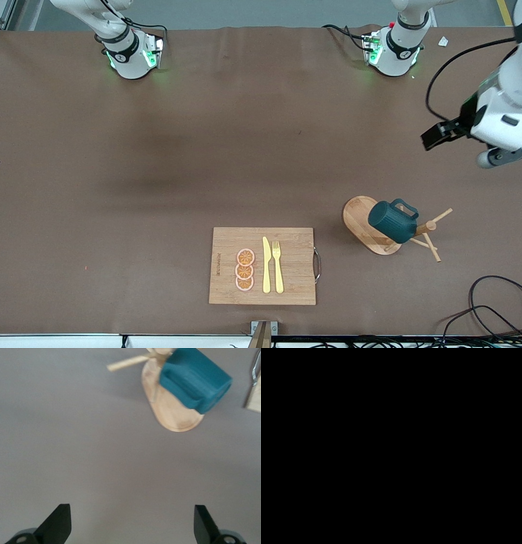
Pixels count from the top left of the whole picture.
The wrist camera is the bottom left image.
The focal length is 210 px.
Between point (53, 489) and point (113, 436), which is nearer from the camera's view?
point (113, 436)

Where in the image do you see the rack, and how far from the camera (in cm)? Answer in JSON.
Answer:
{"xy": [173, 414], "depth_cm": 56.6}

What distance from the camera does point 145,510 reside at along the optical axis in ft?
2.168

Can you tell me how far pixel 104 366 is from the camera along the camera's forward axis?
56.8 centimetres

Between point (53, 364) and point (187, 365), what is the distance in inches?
16.28

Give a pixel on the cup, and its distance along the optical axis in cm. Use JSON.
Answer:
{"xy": [195, 376], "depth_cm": 31.2}

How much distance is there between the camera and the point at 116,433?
61.0cm

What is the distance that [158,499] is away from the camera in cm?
64.6

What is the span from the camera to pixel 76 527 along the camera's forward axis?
708 mm

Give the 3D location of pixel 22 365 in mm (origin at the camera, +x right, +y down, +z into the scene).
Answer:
(-301, -226, 595)

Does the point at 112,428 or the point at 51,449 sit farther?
the point at 51,449

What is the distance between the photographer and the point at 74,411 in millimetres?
610

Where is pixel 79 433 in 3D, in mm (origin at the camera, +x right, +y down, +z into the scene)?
(-149, -36, 625)

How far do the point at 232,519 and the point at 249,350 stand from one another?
0.487 meters

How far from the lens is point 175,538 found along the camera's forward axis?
0.673 metres

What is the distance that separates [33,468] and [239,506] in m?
0.643

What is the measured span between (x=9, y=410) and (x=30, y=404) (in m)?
0.069

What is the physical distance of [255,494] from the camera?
60.2cm

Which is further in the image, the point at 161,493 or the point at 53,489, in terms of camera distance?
the point at 53,489
